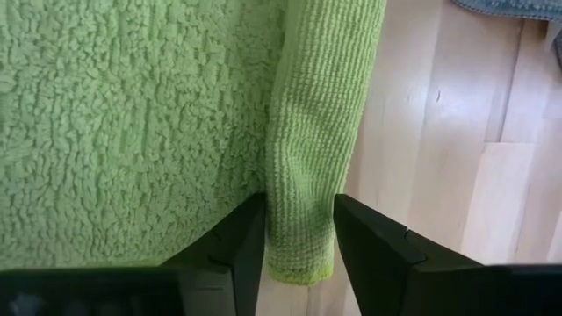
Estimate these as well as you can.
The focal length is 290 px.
how far to the lime green towel @ (182, 101) from the fingertips
Report lengths in centimeters. Just the number.
6.0
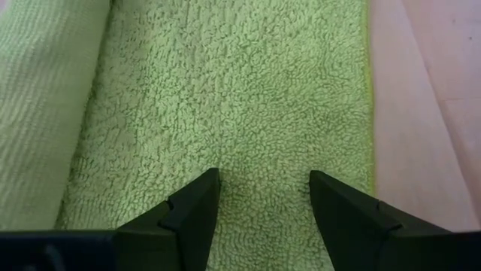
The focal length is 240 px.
how far to the lime green microfiber towel @ (231, 90) from the fingertips
Report lengths in centimeters. Just the number.
4.5
